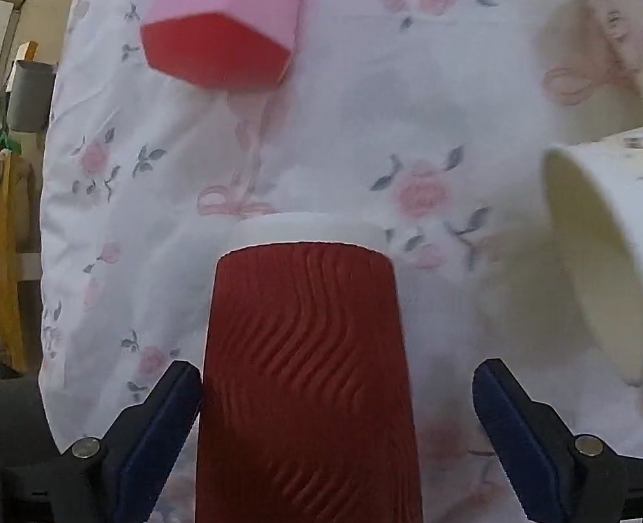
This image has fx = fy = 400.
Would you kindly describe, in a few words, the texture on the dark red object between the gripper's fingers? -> Wavy raised ridges
How far from the camera would you say the point at [596, 293] is? (in cm) Just the number. -> 11.0
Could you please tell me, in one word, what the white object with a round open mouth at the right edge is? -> Cup
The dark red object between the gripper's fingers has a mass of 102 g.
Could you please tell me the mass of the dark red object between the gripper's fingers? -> 102 g
Compute the norm of the vector from the red cup at pixel [312, 438] to the point at [303, 114]. (in cm) Just the number. -> 12.8
please estimate depth for the red cup at pixel [312, 438]
(in cm) Just the number. -> 9.4
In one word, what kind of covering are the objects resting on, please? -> Cloth
